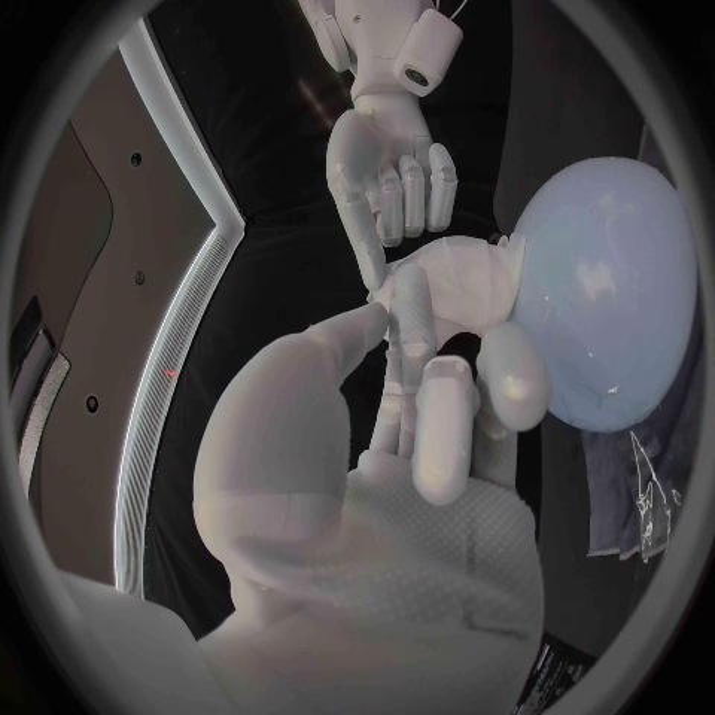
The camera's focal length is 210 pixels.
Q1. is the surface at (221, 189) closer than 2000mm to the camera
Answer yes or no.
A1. Yes.

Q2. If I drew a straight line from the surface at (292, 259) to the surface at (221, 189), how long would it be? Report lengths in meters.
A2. 0.799m.

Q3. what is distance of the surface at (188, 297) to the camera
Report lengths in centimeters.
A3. 97.1cm.

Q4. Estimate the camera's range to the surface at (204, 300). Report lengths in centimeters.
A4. 107.6cm.

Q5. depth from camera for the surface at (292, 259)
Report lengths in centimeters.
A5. 99.7cm.

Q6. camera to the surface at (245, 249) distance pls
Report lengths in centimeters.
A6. 118.9cm.

